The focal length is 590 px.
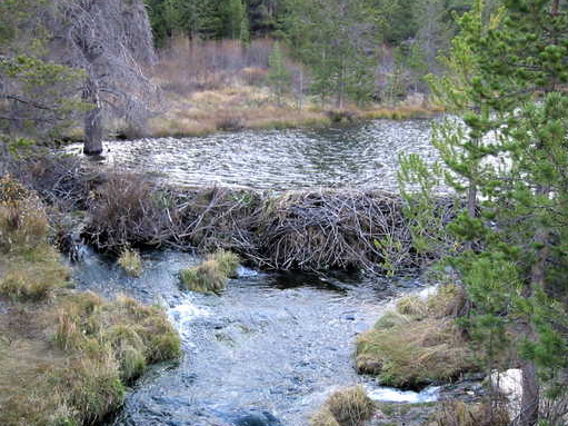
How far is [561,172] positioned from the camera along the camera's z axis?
4.12 m

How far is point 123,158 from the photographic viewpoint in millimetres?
21582

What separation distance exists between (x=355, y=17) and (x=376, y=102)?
22.2ft

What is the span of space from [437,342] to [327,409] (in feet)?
8.42

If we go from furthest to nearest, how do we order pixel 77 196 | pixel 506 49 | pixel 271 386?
pixel 77 196
pixel 271 386
pixel 506 49

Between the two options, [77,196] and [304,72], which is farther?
[304,72]

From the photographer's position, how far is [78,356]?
304 inches

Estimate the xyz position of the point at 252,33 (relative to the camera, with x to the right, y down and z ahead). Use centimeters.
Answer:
(-318, -1820, 6017)

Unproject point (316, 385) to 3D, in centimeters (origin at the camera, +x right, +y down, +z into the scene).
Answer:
(44, 237, 812)

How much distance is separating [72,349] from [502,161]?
5983mm

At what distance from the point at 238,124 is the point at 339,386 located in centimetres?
2572

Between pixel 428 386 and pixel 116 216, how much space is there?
8.59 meters

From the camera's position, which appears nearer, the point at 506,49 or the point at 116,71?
the point at 506,49

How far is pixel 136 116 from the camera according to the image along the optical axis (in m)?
19.3

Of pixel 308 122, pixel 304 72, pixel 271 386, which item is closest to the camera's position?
pixel 271 386

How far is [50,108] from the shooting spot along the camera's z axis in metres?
9.13

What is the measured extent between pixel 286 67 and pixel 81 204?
32.4 m

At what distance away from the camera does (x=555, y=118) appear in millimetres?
4449

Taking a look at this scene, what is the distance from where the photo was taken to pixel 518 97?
5671mm

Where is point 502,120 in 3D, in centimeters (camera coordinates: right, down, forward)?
(208, -88, 572)

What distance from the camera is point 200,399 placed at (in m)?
7.65

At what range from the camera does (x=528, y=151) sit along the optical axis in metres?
4.57

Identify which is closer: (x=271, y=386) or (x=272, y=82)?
(x=271, y=386)
